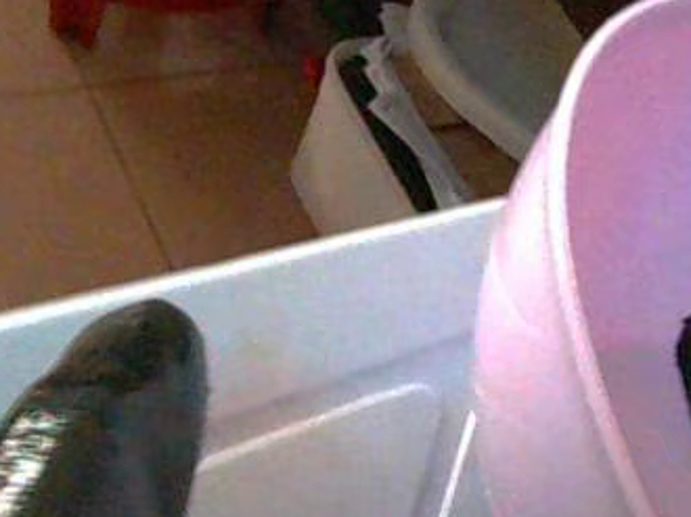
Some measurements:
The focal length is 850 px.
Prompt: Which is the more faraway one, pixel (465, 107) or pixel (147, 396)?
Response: pixel (465, 107)

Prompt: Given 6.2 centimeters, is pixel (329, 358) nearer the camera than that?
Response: no

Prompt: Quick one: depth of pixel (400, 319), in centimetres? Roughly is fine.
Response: 16 centimeters

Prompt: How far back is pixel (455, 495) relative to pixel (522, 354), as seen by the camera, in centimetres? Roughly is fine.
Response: 4 centimeters

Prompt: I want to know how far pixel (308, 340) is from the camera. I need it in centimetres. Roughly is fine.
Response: 15 centimeters

